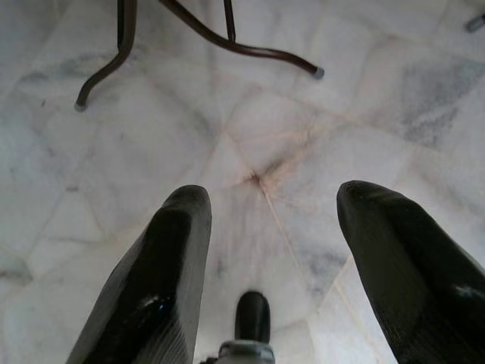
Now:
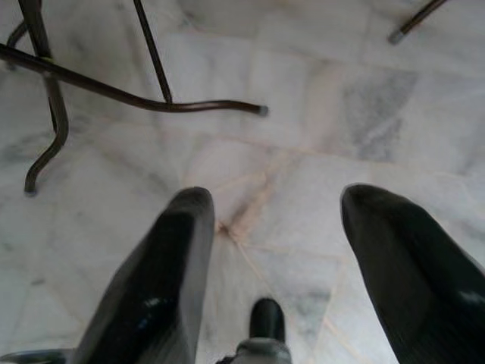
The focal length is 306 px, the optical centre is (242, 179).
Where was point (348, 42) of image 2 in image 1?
[421, 23]
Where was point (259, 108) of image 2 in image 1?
[316, 69]
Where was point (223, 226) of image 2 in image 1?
[255, 175]
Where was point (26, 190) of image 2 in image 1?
[77, 103]
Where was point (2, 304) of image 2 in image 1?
[39, 201]
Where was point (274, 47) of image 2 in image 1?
[343, 14]
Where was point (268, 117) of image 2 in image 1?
[322, 81]
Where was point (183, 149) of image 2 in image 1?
[232, 94]
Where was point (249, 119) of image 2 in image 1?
[303, 79]
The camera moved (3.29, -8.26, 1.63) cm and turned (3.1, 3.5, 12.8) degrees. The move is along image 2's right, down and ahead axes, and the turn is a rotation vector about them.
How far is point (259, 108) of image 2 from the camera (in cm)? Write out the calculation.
In image 1: (316, 69)
Lens distortion: small
Without the rotation = (316, 69) rotated by (-3.1, -3.5, -12.8) degrees = (272, 77)
Parallax in y = 77 - 108 = -31 px
Pixels from centre = 77 - 179 = -102 px
Depth = (focal length · move down - pixels from centre · move ahead) / parallax = (306 · (-8.26) - (-102) · 1.63) / (-31) = (-2527.56 - (-166.26)) / (-31) = -2361.3 / (-31) = 76.2 cm
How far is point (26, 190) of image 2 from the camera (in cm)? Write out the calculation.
In image 1: (77, 103)
Lens distortion: small
Without the rotation = (77, 103) rotated by (-3.1, -3.5, -12.8) degrees = (42, 159)
Parallax in y = 159 - 190 = -31 px
Pixels from centre = 159 - 179 = -20 px
Depth = (focal length · move down - pixels from centre · move ahead) / parallax = (306 · (-8.26) - (-20) · 1.63) / (-31) = (-2527.56 - (-32.6)) / (-31) = -2494.96 / (-31) = 80.5 cm
